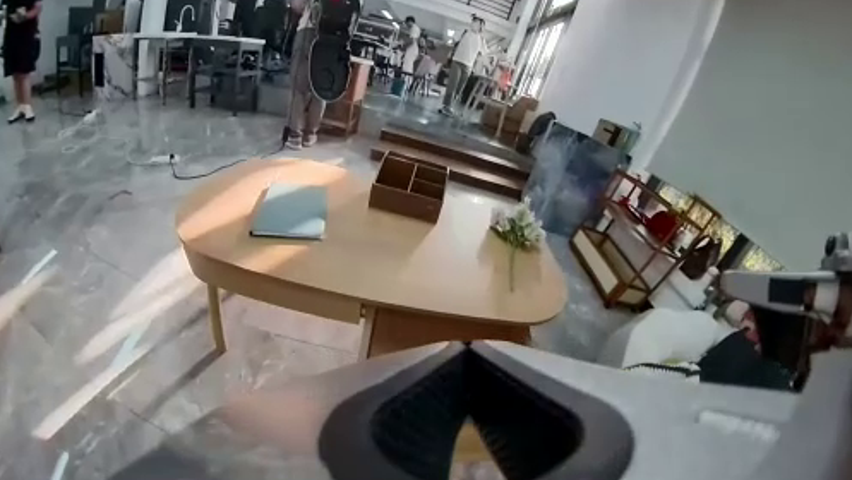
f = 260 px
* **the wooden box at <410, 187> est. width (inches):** 8
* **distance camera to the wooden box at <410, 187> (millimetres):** 655
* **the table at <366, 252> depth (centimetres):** 51
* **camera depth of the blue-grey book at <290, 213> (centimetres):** 51
